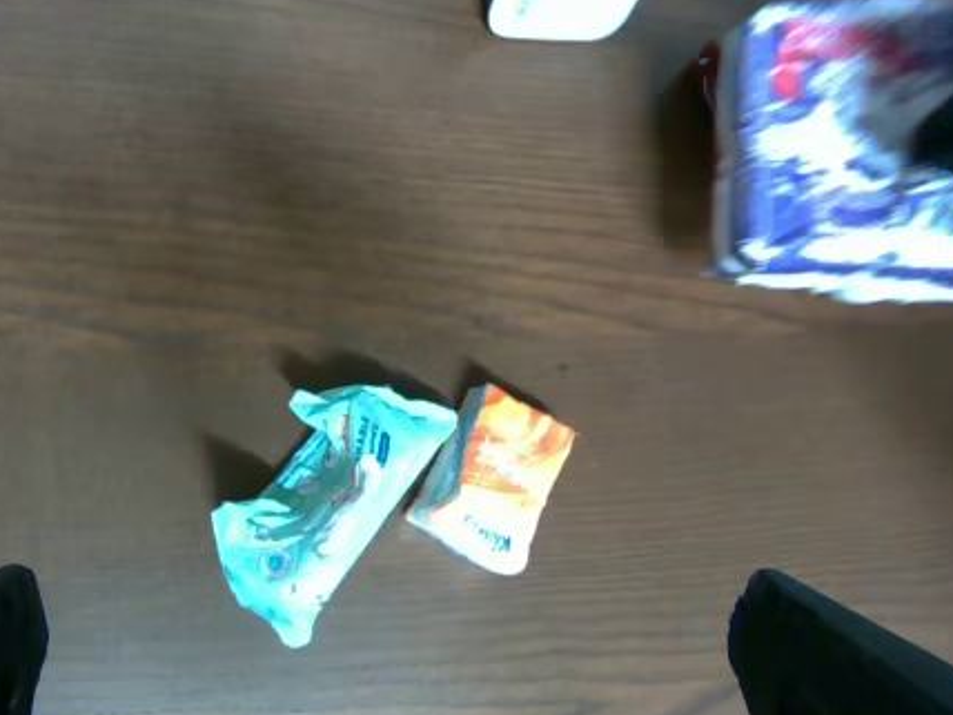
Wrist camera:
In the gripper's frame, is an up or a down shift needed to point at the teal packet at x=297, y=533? down
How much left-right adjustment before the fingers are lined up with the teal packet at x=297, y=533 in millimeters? left by 36
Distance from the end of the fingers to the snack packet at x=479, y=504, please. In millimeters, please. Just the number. 229
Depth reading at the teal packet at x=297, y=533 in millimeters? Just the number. 295
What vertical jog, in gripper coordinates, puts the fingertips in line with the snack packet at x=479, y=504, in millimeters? down by 128
